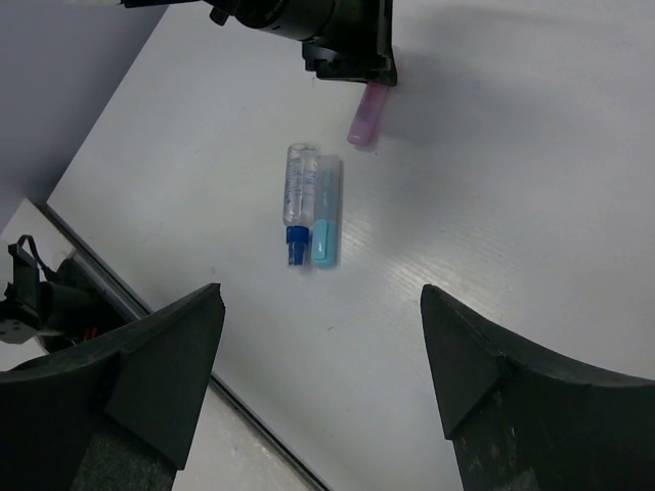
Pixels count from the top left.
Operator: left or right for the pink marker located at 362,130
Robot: Right.
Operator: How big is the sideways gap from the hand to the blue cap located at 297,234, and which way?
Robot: Left 3.3 centimeters.
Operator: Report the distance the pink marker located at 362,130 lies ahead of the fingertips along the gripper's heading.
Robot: 26.4 centimeters.
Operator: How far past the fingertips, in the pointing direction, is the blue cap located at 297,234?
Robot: 17.6 centimeters.
